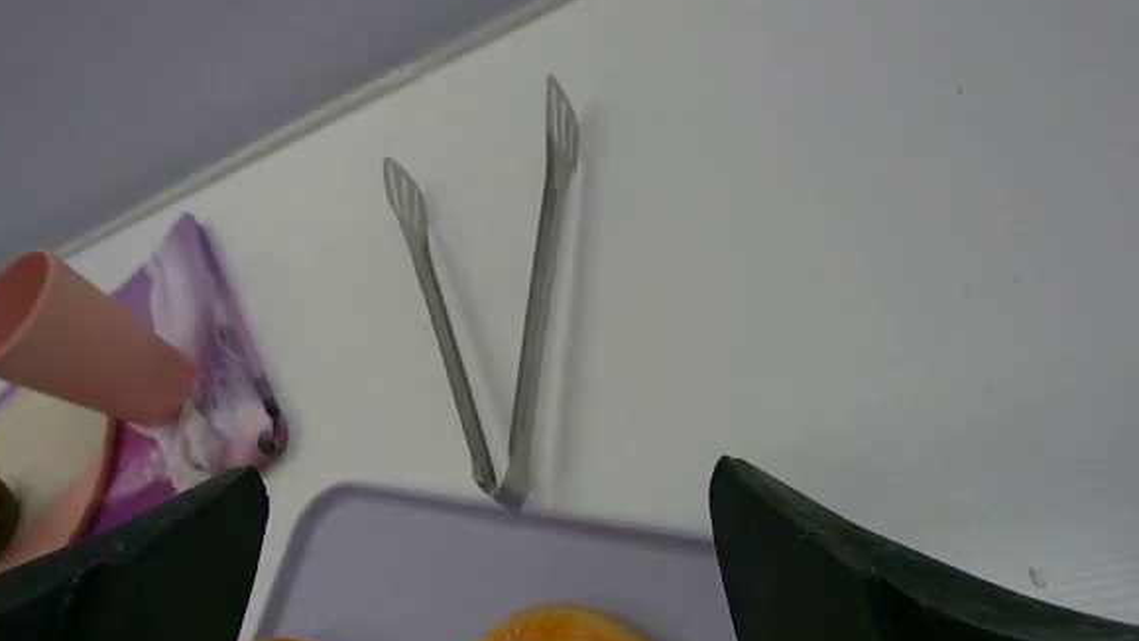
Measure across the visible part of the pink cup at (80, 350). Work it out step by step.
Real size ≈ 7.1 cm
Endpoints: (63, 397), (101, 294)
Apparent size = sqrt((101 - 63)^2 + (397 - 294)^2) = 110 px
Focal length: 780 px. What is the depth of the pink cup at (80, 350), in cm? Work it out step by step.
Depth = focal length * real size / apparent size = 780 * 7.1 / 110 = 50.3 cm
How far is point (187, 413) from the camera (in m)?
0.544
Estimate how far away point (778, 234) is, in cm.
38.7
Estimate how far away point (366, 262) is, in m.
0.533
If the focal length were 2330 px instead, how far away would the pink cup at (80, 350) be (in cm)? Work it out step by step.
Depth = focal length * real size / apparent size = 2330 * 7.1 / 110 = 150.4 cm
